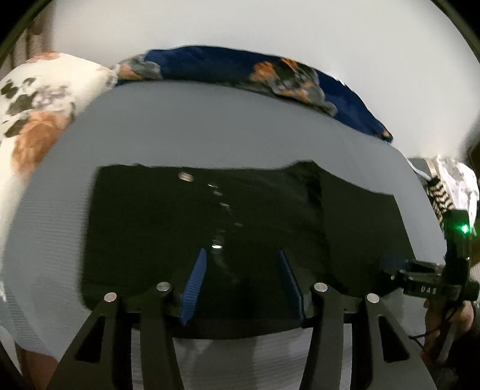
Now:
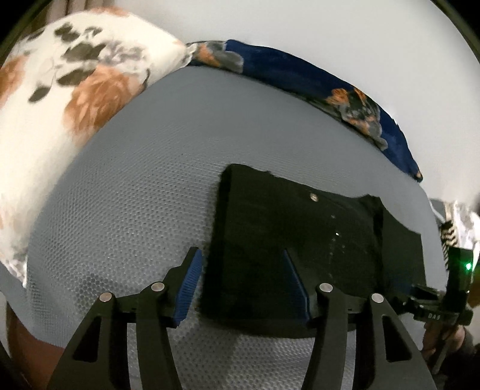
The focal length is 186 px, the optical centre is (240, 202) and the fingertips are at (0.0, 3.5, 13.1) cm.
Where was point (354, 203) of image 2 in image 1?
[275, 175]
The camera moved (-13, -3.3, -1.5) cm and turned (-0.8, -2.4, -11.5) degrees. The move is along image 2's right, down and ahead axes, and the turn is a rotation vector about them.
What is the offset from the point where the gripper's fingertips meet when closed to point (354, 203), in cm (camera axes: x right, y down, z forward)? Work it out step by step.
Same point in image 1: (275, 175)
Lens distortion: too large to triangulate
Estimated depth ≈ 26.9 cm
Right of the camera ≈ 19.2 cm
Down from the camera ≈ 0.2 cm
From the fingertips = (right, down, depth) - fingertips = (19.2, 0.2, 26.9) - (0.0, 3.5, 13.1) = (19.2, -3.3, 13.8) cm
If I closed now, would that point be between the fingertips? no
